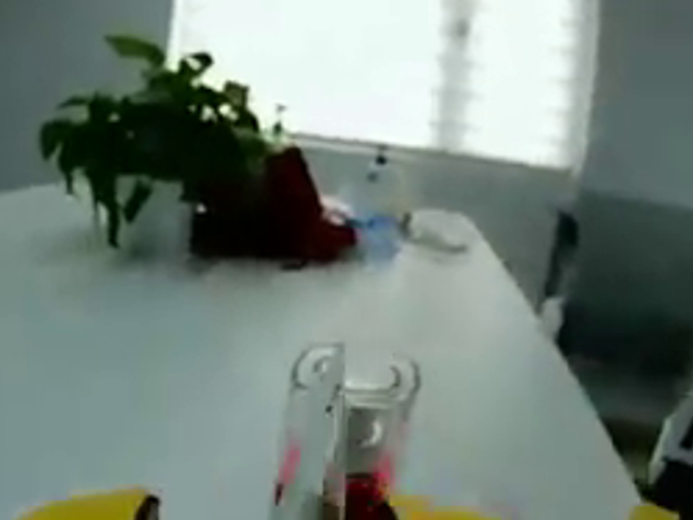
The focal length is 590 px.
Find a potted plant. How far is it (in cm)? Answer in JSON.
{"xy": [165, 148], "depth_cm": 86.6}
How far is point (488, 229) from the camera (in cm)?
228.2
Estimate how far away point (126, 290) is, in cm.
75.4
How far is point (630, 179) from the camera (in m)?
2.112
